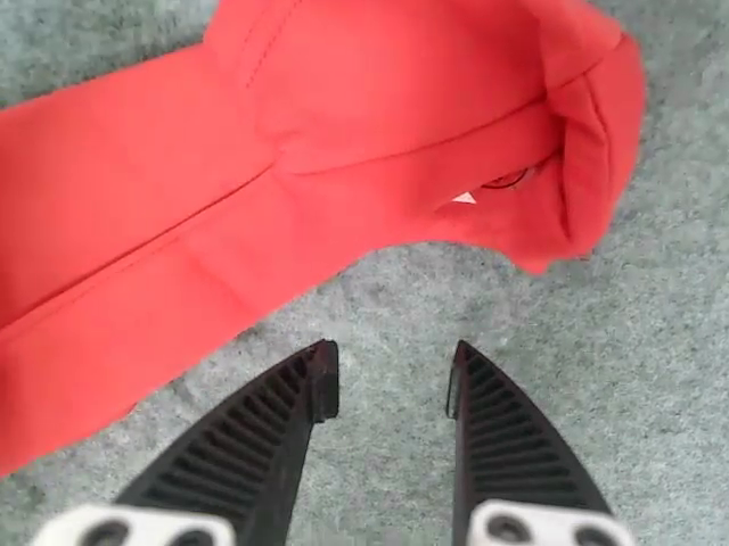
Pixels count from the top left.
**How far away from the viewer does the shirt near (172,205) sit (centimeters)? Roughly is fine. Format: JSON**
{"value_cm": 18}

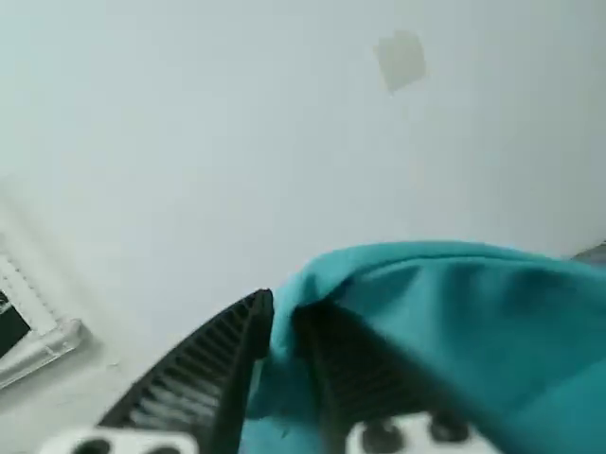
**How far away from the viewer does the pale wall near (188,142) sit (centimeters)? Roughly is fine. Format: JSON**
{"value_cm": 56}

